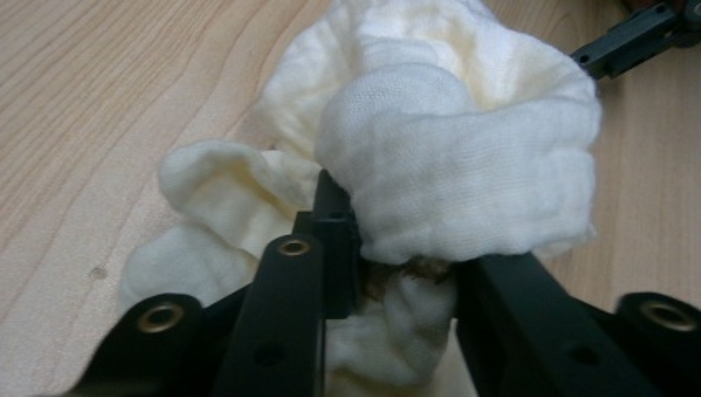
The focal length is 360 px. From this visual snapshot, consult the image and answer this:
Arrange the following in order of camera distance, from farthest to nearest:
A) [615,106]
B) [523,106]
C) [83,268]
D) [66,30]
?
[615,106] > [66,30] > [83,268] > [523,106]

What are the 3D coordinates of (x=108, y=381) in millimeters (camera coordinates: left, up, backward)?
(32, -24, -47)

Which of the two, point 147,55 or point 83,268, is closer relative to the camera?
point 83,268

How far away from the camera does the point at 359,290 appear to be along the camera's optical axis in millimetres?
87

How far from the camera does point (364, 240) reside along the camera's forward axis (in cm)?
8.2

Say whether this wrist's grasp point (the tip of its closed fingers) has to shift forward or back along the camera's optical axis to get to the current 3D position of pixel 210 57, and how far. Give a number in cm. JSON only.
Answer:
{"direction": "forward", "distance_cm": 2.4}

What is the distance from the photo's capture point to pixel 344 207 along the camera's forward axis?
8.3 centimetres

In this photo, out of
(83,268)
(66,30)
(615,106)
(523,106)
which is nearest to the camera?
(523,106)

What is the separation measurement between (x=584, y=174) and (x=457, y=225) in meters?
0.033

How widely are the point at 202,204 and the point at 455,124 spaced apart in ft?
0.207

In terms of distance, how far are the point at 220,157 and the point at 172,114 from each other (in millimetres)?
53

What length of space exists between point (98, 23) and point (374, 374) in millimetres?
153

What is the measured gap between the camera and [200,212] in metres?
0.090

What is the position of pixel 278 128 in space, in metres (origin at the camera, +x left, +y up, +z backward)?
(0.022, 0.021, -0.108)

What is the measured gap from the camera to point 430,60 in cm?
9.1

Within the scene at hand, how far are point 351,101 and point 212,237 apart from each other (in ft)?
0.164

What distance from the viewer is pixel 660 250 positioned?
0.459ft

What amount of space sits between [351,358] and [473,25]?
89 mm

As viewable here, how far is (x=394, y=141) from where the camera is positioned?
0.077 metres

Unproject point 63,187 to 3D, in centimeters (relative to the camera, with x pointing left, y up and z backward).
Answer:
(8.6, 0.3, -10.7)

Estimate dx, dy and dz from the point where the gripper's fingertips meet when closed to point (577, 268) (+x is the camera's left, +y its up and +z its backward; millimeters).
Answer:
(-73, -24, -18)

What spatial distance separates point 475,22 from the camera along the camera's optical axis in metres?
0.093

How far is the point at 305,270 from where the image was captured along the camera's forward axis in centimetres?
6.6

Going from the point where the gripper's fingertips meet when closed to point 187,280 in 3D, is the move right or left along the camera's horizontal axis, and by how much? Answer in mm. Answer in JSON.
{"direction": "left", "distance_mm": 51}

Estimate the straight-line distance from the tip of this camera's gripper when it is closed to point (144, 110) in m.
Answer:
0.087

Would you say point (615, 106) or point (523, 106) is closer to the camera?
point (523, 106)

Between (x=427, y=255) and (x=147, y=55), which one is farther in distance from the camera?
(x=147, y=55)
